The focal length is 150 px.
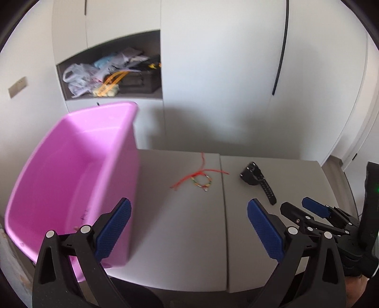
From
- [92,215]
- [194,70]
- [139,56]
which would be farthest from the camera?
[139,56]

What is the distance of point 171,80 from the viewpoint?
0.60 metres

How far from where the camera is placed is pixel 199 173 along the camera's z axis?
0.40 metres

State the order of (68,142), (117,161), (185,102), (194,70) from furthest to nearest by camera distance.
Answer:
(185,102) → (194,70) → (68,142) → (117,161)

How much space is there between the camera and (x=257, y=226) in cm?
8.7

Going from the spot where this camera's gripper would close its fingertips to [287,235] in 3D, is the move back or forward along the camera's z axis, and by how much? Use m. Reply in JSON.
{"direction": "back", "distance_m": 0.071}

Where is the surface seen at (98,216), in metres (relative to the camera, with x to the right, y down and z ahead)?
(-0.098, 0.062, 0.124)

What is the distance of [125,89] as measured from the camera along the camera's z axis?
748mm

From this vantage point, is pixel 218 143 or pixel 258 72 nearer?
pixel 258 72

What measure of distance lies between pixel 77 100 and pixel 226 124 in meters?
1.11

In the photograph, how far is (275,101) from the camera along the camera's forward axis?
1.732 feet

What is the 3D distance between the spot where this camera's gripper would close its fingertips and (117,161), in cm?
11.7

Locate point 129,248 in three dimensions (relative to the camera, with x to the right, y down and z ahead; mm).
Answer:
(-130, 194, 249)

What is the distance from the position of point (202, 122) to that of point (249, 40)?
0.46 m

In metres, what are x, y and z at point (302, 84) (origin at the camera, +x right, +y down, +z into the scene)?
(0.478, -0.315, 0.423)

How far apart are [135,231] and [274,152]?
0.76 m

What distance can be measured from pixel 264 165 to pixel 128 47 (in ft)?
4.53

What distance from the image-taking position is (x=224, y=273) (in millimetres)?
223

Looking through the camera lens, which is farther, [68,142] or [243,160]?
[243,160]

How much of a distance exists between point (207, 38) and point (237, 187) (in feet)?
1.81

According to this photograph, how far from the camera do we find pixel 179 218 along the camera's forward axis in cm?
30.8

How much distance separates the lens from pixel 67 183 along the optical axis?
0.953 feet

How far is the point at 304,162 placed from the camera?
1.466 ft

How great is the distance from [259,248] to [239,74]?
1.968 feet

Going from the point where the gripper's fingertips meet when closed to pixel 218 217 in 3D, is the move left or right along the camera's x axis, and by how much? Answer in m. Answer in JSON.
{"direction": "right", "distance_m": 0.067}

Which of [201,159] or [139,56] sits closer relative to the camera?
[201,159]

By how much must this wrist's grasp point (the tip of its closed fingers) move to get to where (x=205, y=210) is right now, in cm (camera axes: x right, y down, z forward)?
(3.7, 8.7, 19.5)
